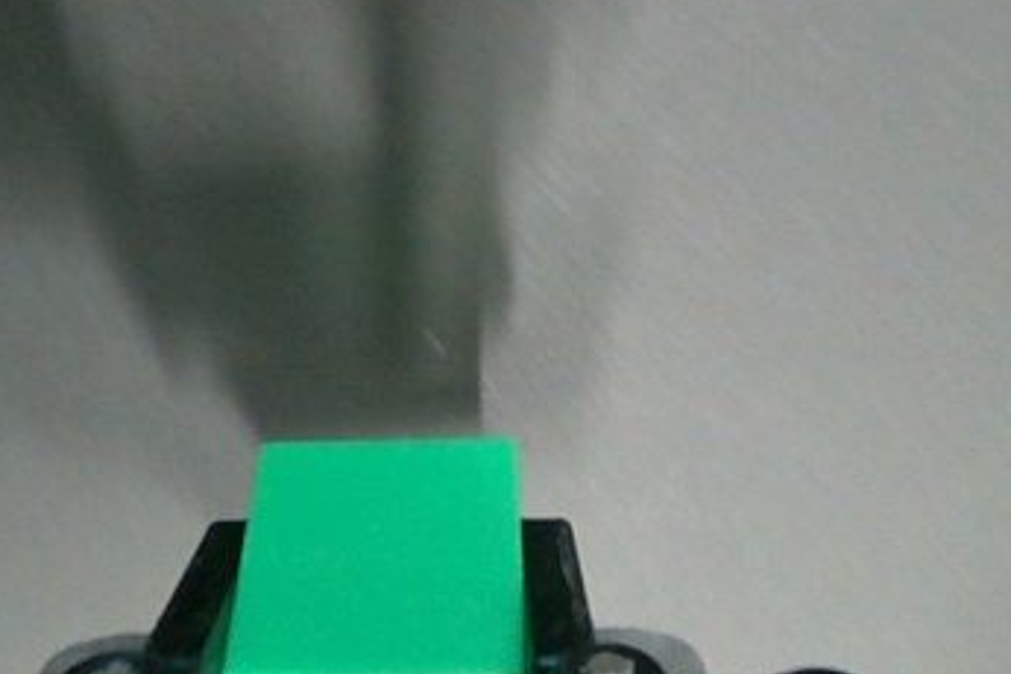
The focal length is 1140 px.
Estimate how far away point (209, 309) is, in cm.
15.5
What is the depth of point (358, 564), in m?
0.137
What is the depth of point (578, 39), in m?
0.133
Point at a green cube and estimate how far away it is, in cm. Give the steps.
Position in the image: (379, 622)
Endpoints: (225, 630), (524, 624)
Size in pixels = √((524 − 225)² + (630 − 624)²) = 299 px
Real size ≈ 3.4 cm
Depth = focal length × real size / size in pixels = 1140 × 3.4 / 299 = 13.0 cm
